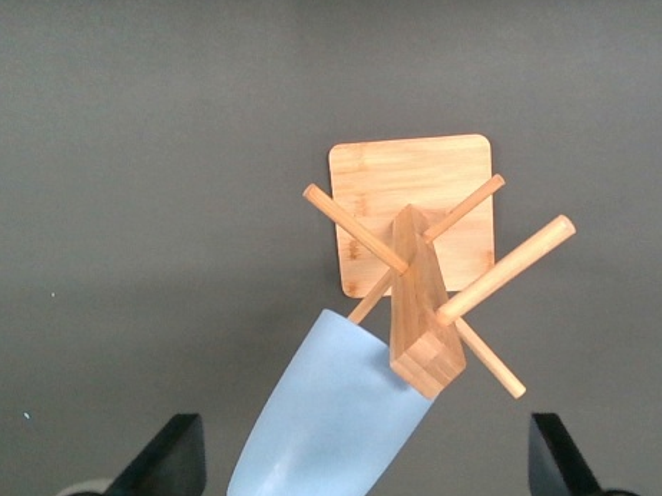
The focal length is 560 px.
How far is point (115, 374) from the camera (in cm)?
62.0
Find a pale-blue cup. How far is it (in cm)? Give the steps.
Position in the image: (338, 415)
Edge pixels: (267, 402), (378, 476)
Apparent span = √((378 − 267)² + (476 − 402)²) = 133 px
Real span ≈ 6.7 cm
Depth = focal length × real span ÷ apparent span = 560 × 6.7 ÷ 133 = 28.2 cm
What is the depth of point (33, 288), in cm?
59.9
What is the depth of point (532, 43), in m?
0.549
